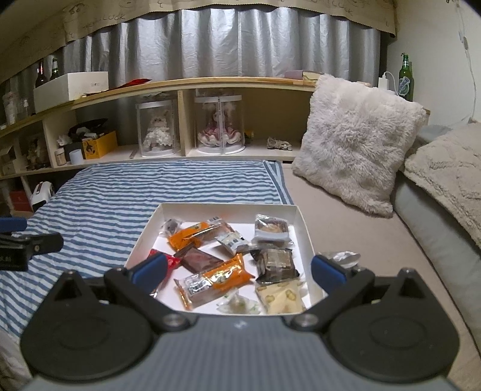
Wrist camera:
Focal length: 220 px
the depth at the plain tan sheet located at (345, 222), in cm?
52.7 centimeters or so.
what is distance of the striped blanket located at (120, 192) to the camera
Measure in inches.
It's roughly 23.2 inches from the lens.
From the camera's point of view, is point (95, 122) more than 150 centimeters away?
No
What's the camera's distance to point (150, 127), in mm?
Looks like 778 millimeters.
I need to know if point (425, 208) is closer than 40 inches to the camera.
Yes
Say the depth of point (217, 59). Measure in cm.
It's 86.3 centimeters away.
